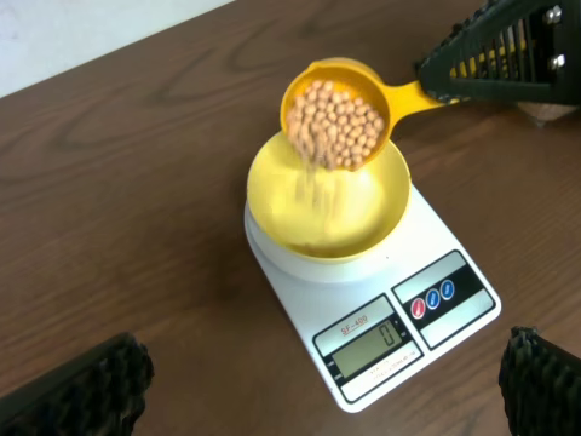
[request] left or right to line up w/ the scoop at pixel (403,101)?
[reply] Measured against the claw, the scoop at pixel (403,101) lies right.
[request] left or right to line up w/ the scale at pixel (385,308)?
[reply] Measured against the claw, the scale lies right.
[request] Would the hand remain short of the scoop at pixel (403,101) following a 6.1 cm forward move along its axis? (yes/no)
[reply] Yes.
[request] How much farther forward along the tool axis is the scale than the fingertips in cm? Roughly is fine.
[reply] Along the tool axis, the scale sits beyond the tool tip by 17 cm.
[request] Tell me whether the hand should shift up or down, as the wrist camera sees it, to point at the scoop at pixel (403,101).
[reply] To face the scoop at pixel (403,101) head-on, the arm should shift in its camera frame up.
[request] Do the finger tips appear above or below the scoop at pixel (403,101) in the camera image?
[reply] The finger tips appear below the scoop at pixel (403,101) in the camera image.
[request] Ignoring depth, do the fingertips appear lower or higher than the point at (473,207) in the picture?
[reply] In the picture, the fingertips appear lower than the point at (473,207).
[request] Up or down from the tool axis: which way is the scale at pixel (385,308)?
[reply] To aim directly at the scale at pixel (385,308), the end effector must shift, in its own frame, down.
